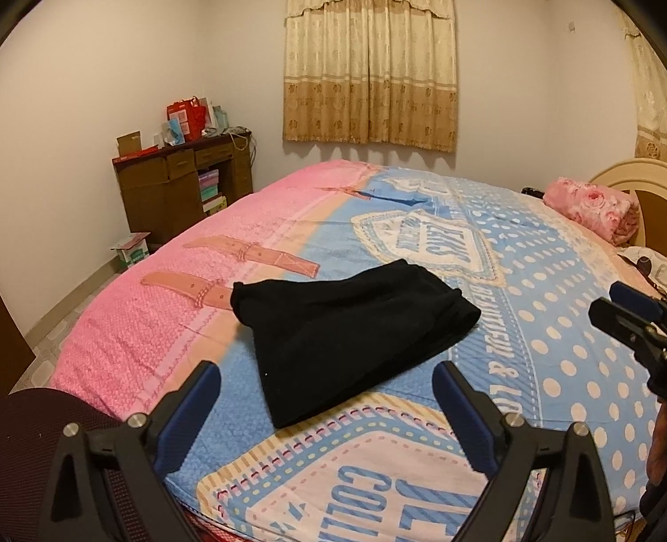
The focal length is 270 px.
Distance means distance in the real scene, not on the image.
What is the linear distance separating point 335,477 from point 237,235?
46.9 centimetres

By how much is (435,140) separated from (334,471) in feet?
8.338

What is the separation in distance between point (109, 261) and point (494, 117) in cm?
362.5

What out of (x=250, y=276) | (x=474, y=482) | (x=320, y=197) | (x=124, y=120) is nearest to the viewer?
(x=474, y=482)

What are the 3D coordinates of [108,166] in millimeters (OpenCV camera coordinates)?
(-1798, -880, 1489)

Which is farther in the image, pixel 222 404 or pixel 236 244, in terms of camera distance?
pixel 236 244

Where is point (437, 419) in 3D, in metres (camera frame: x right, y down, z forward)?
(0.112, 0.155, 0.240)

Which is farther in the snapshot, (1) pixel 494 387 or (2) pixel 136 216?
(2) pixel 136 216

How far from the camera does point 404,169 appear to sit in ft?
4.851

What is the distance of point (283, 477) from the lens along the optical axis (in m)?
0.195

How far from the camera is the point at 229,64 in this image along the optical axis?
7.166ft

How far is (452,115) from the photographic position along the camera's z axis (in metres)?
1.966

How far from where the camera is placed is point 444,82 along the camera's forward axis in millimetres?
1832

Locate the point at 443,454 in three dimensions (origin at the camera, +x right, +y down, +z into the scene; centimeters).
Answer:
(11.1, 17.9, 20.4)

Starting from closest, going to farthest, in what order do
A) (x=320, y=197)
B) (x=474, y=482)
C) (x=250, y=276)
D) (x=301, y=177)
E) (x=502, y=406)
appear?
(x=474, y=482)
(x=502, y=406)
(x=250, y=276)
(x=320, y=197)
(x=301, y=177)

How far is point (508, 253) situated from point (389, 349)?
1.609 ft

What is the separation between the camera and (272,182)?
109.39 inches

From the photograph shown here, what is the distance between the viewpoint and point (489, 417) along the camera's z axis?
68 mm

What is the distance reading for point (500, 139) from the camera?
6.453 ft

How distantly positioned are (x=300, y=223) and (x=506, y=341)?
1.577 feet

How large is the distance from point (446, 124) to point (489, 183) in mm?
699

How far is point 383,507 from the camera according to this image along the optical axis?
6.63 inches

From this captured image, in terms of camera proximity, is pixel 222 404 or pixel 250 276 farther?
pixel 250 276
